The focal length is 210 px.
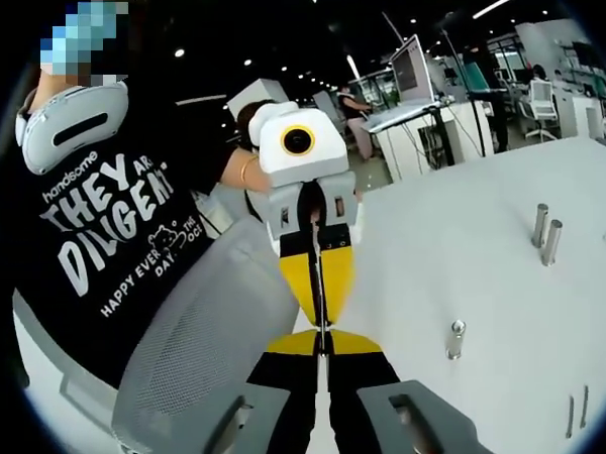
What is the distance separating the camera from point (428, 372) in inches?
6.06

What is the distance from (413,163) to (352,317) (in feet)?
6.177

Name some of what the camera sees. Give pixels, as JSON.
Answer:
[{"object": "shirt", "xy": [108, 242]}]

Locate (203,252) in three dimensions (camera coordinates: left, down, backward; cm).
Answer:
(16.7, 4.2, -33.0)

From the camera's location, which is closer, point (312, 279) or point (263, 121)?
point (312, 279)

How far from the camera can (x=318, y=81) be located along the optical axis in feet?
13.758

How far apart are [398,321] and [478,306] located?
10.7 cm

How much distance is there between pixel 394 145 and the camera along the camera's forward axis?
1.719 meters

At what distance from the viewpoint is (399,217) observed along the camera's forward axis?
41.9 centimetres

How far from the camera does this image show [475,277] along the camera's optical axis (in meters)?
0.212

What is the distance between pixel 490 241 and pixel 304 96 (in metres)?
5.195

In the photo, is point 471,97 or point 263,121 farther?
point 471,97

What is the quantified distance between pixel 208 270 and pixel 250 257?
8.6 cm

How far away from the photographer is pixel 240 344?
0.285 metres

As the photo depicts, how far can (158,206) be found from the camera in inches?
10.45

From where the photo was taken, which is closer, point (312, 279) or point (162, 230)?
point (312, 279)

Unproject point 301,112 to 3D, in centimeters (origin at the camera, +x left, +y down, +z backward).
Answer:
(0.2, -9.1, -15.3)

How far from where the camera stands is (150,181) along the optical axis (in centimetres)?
26.3
